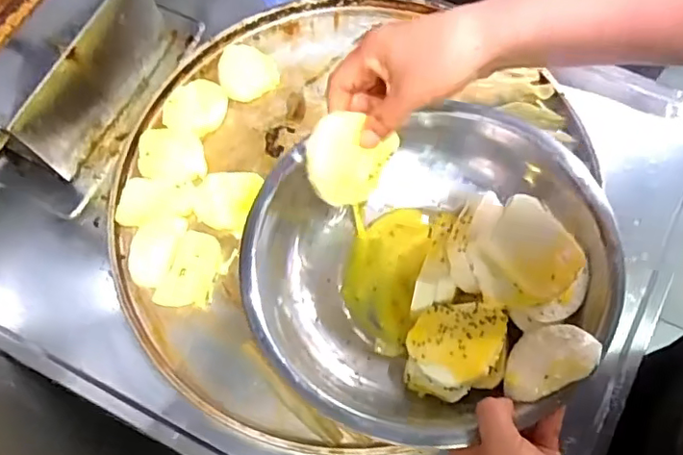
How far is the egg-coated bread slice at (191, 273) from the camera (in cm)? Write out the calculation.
Opposite edges: (199, 231), (177, 307)
Actual size ≈ 8.4 cm
Apparent size = √((199 − 177)² + (307 − 231)²) = 79 px
Focal length ≈ 560 px
Distance from the camera = focal length × actual size / apparent size = 560 × 8.4 / 79 = 59.5 cm
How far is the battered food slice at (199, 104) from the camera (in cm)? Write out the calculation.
Opposite edges: (162, 107), (228, 107)
Actual size ≈ 7.7 cm
Apparent size = 228 − 162 = 66 px
Distance from the camera = focal length × actual size / apparent size = 560 × 7.7 / 66 = 65.3 cm
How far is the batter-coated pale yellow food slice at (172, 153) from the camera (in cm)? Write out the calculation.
Opposite edges: (137, 161), (206, 161)
Actual size ≈ 7.8 cm
Apparent size = 206 − 137 = 69 px
Distance from the camera = focal length × actual size / apparent size = 560 × 7.8 / 69 = 63.3 cm
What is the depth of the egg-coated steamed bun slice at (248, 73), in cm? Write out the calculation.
Opposite edges: (217, 74), (280, 74)
Actual size ≈ 7.4 cm
Apparent size = 280 − 217 = 63 px
Distance from the camera = focal length × actual size / apparent size = 560 × 7.4 / 63 = 65.8 cm
